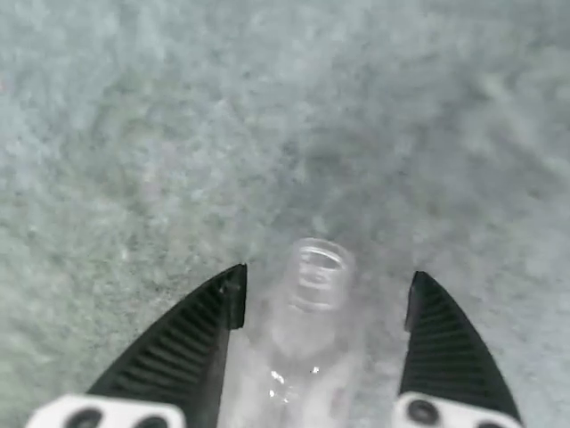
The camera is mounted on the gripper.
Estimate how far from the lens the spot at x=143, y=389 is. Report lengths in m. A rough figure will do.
about 0.08m

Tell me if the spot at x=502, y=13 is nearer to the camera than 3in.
no

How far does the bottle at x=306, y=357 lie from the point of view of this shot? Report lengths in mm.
about 145mm

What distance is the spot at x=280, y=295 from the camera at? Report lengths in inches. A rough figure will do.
about 6in

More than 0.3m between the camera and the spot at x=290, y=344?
no

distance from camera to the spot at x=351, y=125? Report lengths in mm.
about 118mm

